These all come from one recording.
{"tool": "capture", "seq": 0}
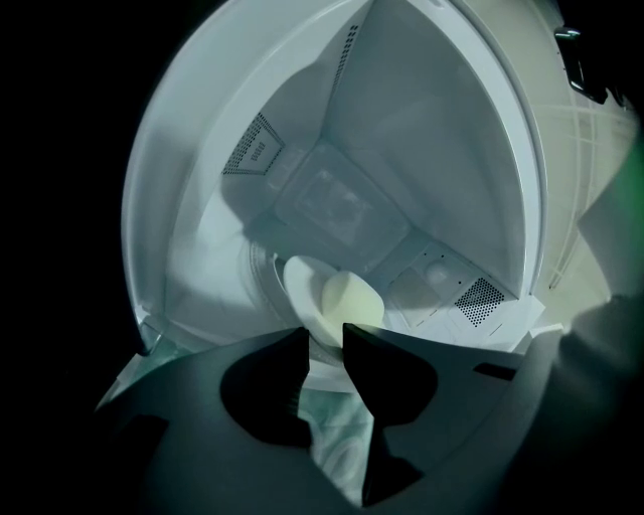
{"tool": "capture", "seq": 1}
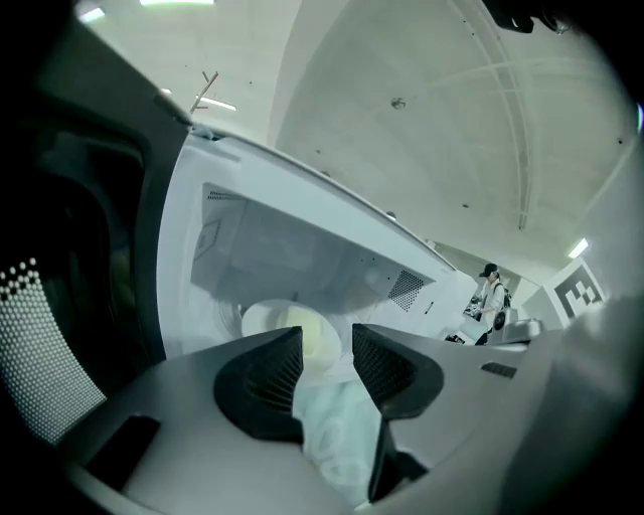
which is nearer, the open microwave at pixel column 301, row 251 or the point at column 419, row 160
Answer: The open microwave at pixel column 301, row 251, it seems.
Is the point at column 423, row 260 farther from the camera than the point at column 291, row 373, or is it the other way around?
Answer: The point at column 423, row 260 is farther.
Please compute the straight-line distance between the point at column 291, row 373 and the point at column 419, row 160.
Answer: Roughly 369.1 cm in a straight line.
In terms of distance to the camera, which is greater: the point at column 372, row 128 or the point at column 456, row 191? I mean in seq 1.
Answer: The point at column 456, row 191 sits farther back.
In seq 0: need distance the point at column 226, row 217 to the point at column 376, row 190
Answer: roughly 27.3 cm
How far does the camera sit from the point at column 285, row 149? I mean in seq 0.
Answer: Roughly 19.2 cm from the viewpoint.
